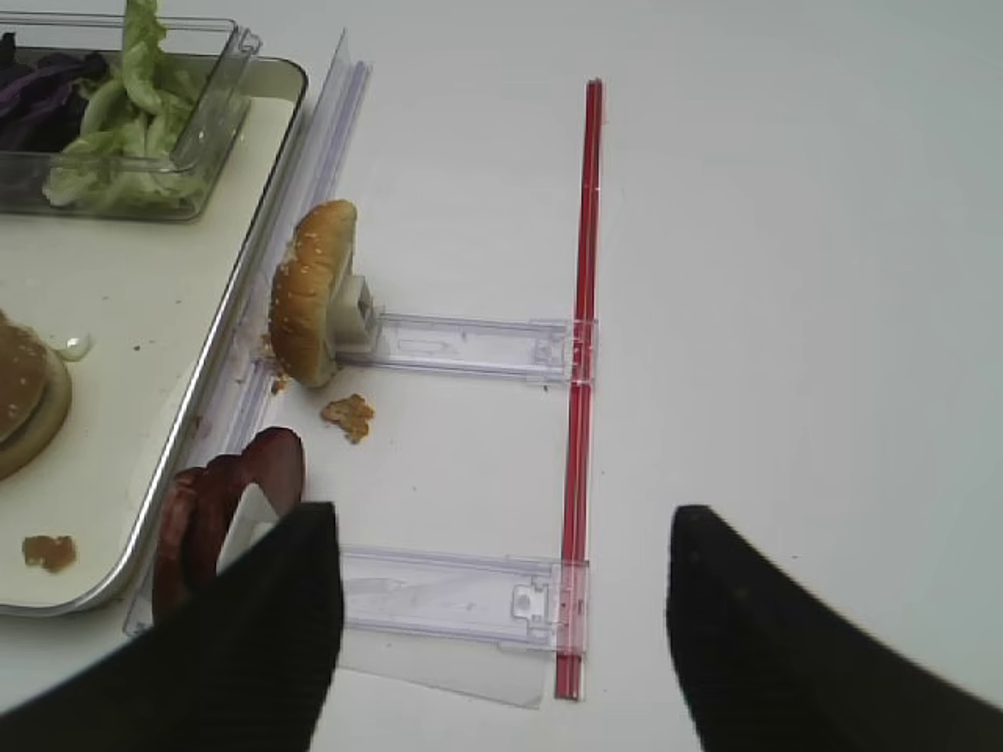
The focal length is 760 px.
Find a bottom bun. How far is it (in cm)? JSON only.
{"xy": [33, 437], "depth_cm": 36.0}
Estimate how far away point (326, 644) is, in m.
0.111
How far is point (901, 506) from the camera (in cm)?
35.1
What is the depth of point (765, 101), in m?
0.515
